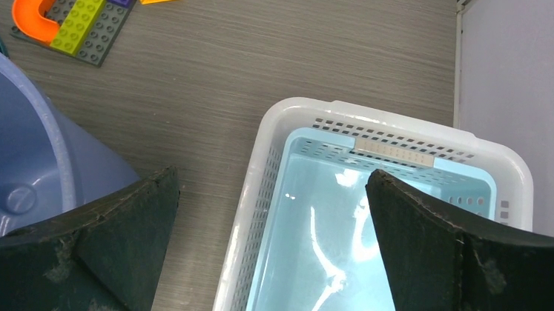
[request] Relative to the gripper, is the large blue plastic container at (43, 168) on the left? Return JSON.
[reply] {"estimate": true}
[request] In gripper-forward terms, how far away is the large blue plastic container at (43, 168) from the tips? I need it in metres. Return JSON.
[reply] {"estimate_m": 0.147}
